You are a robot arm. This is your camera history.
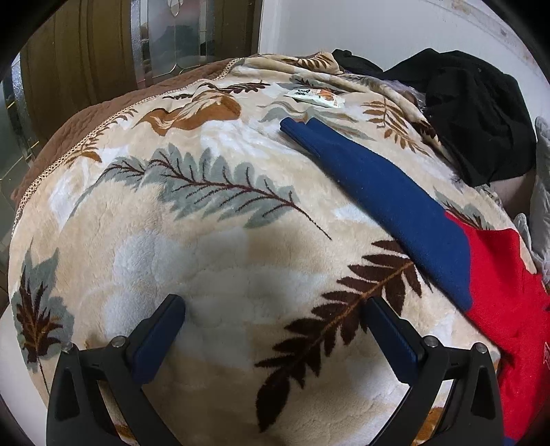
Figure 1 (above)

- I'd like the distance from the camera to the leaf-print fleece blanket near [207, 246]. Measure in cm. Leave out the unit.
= 13.6
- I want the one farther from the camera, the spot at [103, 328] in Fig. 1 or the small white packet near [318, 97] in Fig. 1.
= small white packet near [318, 97] in Fig. 1
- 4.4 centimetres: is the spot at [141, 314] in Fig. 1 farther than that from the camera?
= Yes.
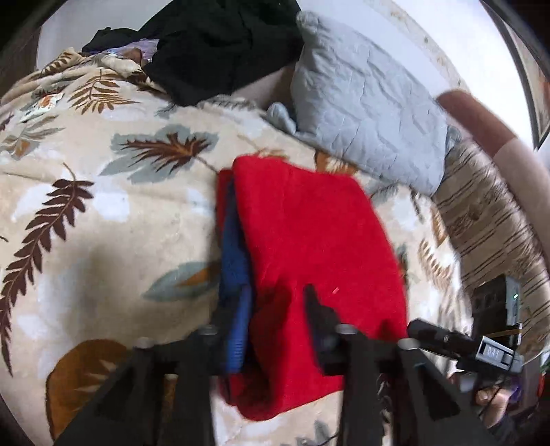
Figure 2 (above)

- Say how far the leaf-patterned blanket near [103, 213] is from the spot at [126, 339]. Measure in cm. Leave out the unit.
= 11.5
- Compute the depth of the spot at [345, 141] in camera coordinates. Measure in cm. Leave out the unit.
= 35.2
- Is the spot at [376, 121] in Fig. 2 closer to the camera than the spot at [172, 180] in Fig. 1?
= No.
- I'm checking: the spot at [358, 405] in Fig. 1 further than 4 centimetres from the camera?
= Yes.
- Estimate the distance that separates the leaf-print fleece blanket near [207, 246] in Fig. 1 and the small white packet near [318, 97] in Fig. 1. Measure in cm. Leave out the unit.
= 33.8
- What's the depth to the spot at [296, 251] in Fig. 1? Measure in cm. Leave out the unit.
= 14.5
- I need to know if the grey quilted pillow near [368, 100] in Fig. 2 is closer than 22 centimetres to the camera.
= No.
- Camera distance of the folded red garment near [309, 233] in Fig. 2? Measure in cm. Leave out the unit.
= 19.2
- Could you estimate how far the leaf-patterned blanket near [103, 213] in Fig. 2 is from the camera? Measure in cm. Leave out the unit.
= 14.8
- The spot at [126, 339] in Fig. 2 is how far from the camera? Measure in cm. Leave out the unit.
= 11.0
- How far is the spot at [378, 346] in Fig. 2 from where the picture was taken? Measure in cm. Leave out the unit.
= 7.0
